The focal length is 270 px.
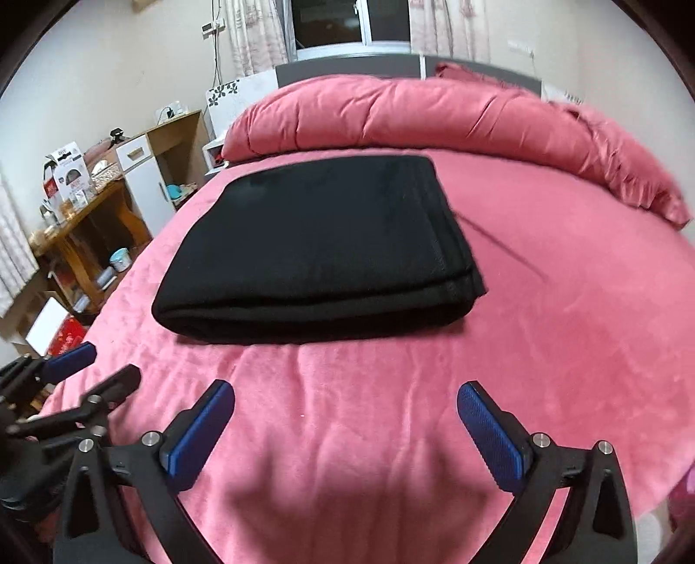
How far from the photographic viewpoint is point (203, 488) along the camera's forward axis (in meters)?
0.143

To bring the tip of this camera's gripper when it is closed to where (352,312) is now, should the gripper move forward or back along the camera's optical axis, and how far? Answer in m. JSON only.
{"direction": "forward", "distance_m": 0.063}

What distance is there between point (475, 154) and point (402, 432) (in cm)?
68.1

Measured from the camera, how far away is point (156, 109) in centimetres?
131.7

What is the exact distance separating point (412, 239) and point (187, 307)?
0.629 feet

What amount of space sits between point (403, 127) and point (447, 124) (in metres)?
0.109

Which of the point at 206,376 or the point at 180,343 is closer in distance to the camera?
the point at 206,376

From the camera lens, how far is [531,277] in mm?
240

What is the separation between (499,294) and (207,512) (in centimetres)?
31.8

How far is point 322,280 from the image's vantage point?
18.9 cm

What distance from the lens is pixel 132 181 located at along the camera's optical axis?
99.3 cm

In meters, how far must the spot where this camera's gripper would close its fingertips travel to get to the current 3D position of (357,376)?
0.078

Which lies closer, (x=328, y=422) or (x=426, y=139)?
(x=328, y=422)

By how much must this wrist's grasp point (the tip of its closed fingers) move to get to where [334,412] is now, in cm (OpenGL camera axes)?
(-0.9, -4.4, -5.7)

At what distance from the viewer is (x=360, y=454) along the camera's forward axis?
0.533 feet

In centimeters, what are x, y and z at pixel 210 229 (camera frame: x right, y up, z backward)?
(-14.3, 7.8, -25.2)

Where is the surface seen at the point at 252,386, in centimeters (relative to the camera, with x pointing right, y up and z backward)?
(-7.6, -7.0, -20.5)

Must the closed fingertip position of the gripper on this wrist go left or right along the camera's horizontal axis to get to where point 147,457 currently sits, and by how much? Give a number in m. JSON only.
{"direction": "left", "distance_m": 0.060}

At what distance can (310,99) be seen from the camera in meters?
0.530

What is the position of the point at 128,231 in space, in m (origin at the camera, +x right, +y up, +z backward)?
(-1.185, 0.393, -1.068)

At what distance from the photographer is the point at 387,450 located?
0.532 ft

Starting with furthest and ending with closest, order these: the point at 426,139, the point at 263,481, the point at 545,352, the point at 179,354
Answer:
the point at 426,139 → the point at 179,354 → the point at 545,352 → the point at 263,481

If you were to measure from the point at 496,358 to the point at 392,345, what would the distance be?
0.091 metres

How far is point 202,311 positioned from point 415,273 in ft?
0.554

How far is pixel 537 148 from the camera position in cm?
47.3

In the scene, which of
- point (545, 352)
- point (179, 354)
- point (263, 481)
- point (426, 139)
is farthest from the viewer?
point (426, 139)
